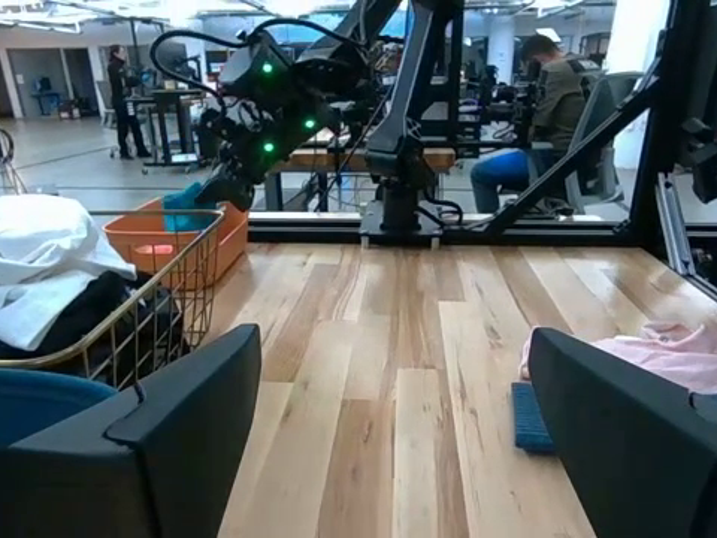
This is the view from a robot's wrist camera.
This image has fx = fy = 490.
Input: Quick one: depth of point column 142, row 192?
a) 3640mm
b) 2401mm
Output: a)
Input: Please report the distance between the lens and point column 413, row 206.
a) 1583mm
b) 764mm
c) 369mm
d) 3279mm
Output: b)
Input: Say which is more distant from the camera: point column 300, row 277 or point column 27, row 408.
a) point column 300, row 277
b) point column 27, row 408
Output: a)
